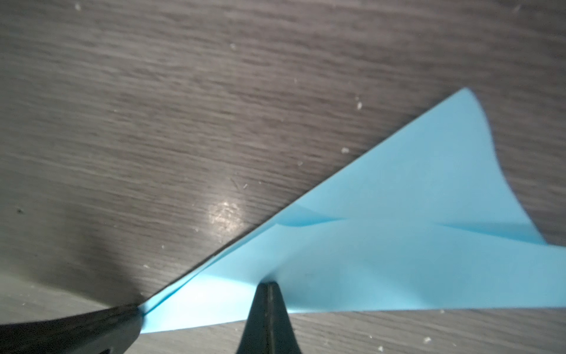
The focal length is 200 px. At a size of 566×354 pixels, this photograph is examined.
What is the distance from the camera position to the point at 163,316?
109mm

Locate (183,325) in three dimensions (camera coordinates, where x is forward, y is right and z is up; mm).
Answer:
(109, -48, -76)

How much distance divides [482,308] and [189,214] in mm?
130

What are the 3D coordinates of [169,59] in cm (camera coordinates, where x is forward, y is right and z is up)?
(6.8, -3.5, 3.8)

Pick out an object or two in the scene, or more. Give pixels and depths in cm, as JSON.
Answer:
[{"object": "sheet", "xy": [398, 245], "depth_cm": 7.8}]

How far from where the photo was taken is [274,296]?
8.1cm

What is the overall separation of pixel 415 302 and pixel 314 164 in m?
0.073

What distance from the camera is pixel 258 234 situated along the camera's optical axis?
0.085 metres

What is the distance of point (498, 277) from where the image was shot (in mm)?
77

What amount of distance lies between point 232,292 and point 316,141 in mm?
78

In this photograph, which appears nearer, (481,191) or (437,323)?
(481,191)

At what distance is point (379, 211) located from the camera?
0.246 ft

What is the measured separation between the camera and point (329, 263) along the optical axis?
0.278 feet

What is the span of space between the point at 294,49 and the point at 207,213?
6.7cm

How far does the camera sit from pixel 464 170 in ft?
0.219

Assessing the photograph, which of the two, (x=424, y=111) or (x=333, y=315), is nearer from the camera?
(x=424, y=111)

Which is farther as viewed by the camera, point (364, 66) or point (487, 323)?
point (487, 323)

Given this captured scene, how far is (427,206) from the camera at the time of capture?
72 millimetres
